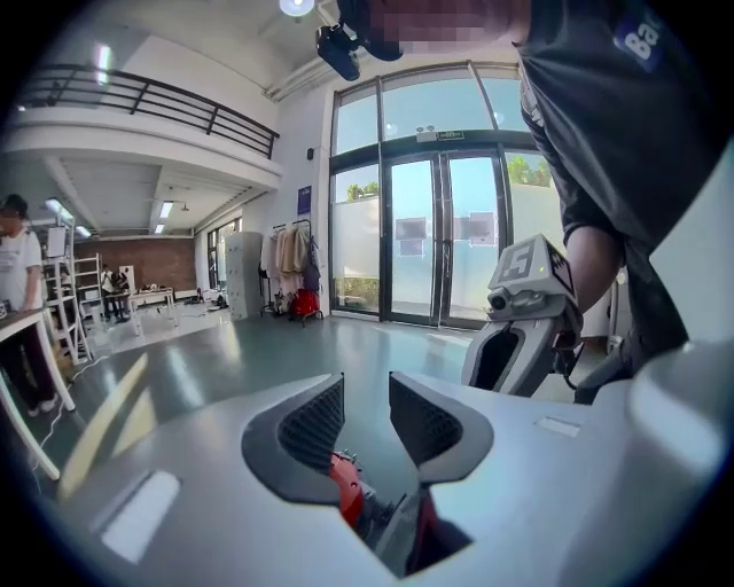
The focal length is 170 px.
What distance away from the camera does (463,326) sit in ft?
6.798

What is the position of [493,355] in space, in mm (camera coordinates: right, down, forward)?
(149, 76, 170)

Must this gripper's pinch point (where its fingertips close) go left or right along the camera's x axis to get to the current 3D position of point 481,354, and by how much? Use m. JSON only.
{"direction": "right", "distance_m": 0.126}

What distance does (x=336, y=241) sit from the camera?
2690 millimetres

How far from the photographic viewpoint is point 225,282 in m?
4.636

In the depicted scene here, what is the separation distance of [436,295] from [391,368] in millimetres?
1207

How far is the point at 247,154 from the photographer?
77.12 inches

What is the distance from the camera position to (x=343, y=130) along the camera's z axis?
2.306 metres

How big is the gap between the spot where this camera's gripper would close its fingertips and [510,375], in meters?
0.119

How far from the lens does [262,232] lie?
117.69 inches

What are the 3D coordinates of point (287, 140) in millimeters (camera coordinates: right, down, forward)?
(-1459, -2797, 2445)

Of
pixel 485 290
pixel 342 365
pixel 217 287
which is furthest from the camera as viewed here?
pixel 217 287

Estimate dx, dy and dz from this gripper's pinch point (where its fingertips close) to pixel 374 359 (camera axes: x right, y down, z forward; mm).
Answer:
(66, 562, 1396)

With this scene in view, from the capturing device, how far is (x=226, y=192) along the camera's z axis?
2863mm

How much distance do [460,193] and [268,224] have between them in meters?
3.161

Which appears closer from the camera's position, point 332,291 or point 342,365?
point 342,365

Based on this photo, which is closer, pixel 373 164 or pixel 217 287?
pixel 373 164

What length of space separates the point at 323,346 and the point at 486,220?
238.6cm

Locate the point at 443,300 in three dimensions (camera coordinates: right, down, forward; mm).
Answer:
(996, 125, 2141)

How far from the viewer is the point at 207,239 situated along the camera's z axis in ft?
15.938

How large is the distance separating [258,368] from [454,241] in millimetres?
2497

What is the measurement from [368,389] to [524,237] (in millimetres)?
2338

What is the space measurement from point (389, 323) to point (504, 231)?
75.24 inches

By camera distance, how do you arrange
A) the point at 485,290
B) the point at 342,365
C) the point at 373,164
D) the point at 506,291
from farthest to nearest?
the point at 373,164, the point at 485,290, the point at 342,365, the point at 506,291

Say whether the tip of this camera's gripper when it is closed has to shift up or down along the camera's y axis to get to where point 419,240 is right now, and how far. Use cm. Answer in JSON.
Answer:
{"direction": "up", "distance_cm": 71.9}

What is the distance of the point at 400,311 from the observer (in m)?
2.416

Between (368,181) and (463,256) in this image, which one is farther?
(368,181)
